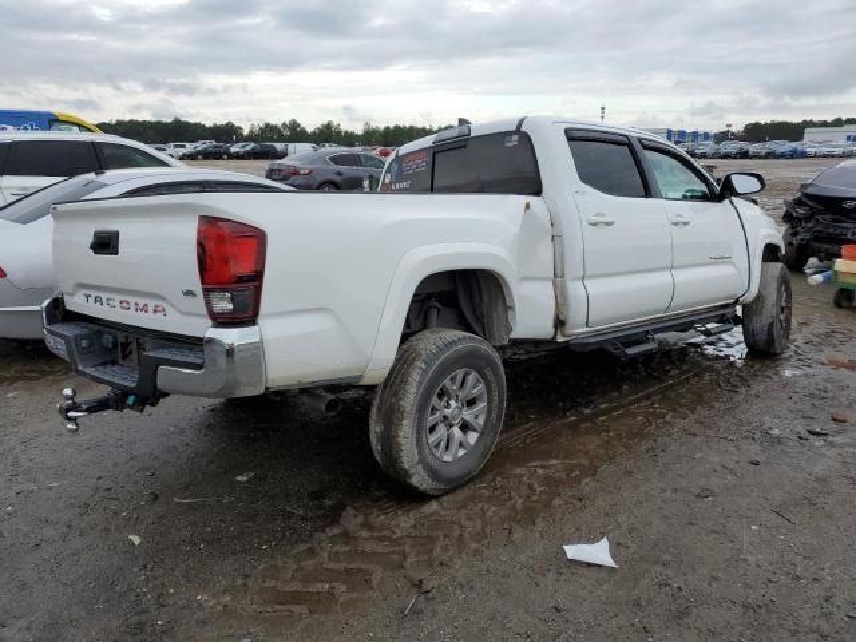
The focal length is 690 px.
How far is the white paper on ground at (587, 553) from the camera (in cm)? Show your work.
Endpoints: (566, 558), (610, 549)
Physical span: about 19.4 cm
Span in the image = sqrt((610 - 566)^2 + (558 - 549)^2) = 45 px
Distance from the camera = focal length * physical span / span in the image = 690 * 19.4 / 45 = 297.5 cm
